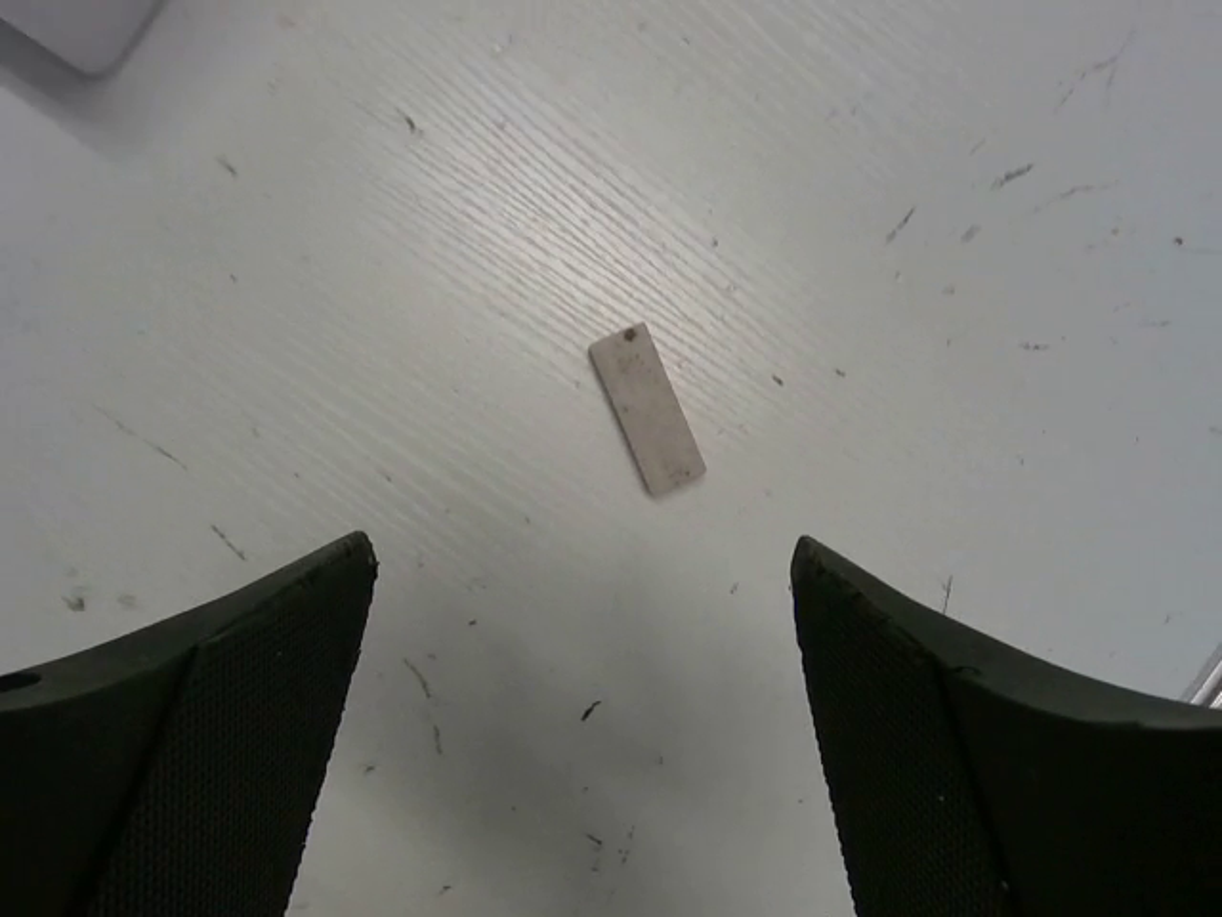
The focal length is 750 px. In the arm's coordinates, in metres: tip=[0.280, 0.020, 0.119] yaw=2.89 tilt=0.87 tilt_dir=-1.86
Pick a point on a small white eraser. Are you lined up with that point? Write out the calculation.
Small white eraser: pixel (625, 358)
Going straight down, the gripper lands at: (577, 510)
Error right in the image ≈ 0.015 m
Error up in the image ≈ 0.051 m
Image right, in the arm's axes = (cos(yaw), sin(yaw)) = (cos(2.89), sin(2.89)) = (-0.969, 0.249)
Image up, in the arm's axes = (-sin(yaw), cos(yaw)) = (-0.249, -0.969)
Move = error right * image right + error up * image up = 0.015 * (-0.969, 0.249) + 0.051 * (-0.249, -0.969) = (-0.027, -0.046) m
New position = tip + move = (0.280, 0.020) + (-0.027, -0.046) = (0.253, -0.026) m
Distance to move = sqrt((-0.027)^2 + (-0.046)^2) = 0.053 m
Lined up (within 0.02 m)? 0.053 >= 0.02, so no
